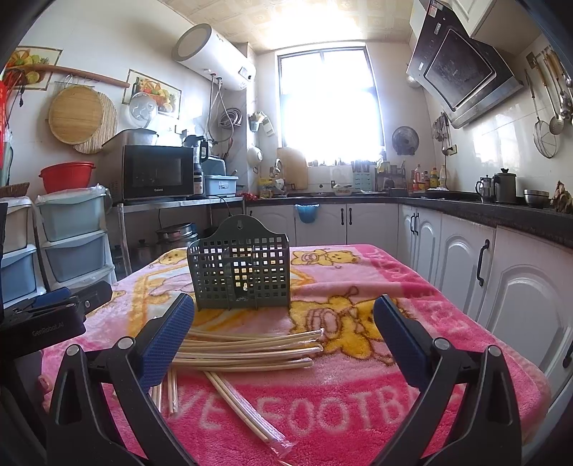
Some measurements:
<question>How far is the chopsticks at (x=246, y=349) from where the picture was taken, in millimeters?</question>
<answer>253 millimeters</answer>
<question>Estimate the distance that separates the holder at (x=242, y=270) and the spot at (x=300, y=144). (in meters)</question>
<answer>2.191 meters</answer>
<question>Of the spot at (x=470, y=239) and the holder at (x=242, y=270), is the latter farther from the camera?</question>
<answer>nope</answer>
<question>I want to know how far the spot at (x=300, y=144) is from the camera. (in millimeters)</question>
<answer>2267 millimeters</answer>
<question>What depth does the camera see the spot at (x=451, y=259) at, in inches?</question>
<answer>24.4 inches</answer>
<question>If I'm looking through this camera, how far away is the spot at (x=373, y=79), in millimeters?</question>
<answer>1847 millimeters</answer>
